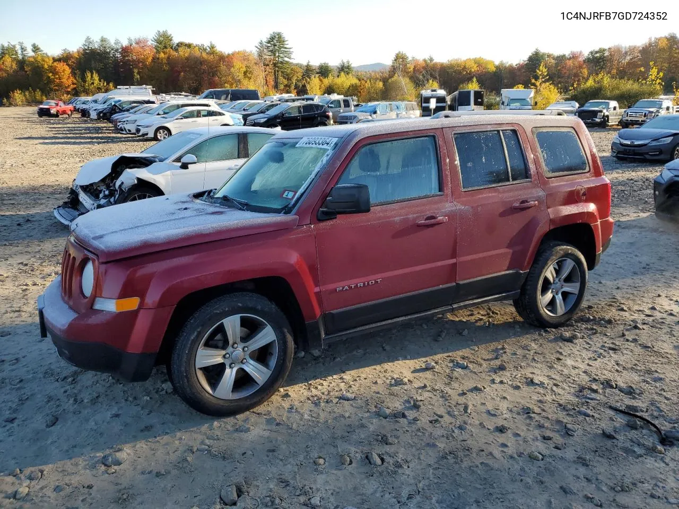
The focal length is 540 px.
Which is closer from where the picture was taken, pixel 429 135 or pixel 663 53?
pixel 429 135

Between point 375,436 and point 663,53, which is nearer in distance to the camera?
point 375,436

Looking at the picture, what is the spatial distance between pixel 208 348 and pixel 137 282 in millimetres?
623

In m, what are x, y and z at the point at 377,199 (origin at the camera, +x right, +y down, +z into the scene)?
(0.28, -0.40, 3.92)

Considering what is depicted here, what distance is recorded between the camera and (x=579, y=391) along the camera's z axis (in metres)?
3.87

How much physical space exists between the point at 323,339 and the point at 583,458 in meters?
1.77

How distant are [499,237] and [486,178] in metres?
0.48

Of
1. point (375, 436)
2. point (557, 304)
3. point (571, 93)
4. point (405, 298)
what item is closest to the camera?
point (375, 436)

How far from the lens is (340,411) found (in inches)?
144

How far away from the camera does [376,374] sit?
4.15m

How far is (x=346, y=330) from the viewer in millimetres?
3916

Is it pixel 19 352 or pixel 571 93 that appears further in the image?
pixel 571 93

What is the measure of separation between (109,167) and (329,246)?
6.93 m

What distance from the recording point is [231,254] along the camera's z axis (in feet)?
11.1

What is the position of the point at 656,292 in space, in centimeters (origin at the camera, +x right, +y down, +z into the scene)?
(340, 41, 577)

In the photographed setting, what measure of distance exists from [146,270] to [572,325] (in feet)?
12.6

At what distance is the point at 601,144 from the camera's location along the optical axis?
22.8 metres

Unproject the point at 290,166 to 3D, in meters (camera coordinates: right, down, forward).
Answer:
(-0.38, -0.68, 4.16)

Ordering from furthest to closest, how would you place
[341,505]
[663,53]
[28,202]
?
[663,53] > [28,202] > [341,505]

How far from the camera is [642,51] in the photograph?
7994 centimetres

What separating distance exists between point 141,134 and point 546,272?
2356 centimetres

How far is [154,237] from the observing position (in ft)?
10.9

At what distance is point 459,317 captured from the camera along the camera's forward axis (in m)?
5.21
